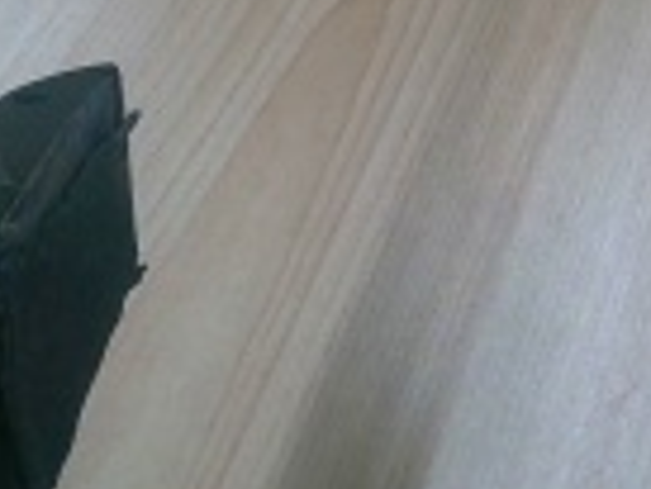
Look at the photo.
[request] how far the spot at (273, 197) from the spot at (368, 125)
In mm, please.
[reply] 21 millimeters
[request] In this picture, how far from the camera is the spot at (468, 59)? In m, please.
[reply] 0.181 meters
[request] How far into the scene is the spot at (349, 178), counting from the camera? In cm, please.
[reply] 17.1 centimeters
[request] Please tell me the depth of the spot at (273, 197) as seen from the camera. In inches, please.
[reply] 6.6 inches
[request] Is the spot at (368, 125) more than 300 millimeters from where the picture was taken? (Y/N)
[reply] N
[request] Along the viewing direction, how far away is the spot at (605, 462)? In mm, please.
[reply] 162 millimeters
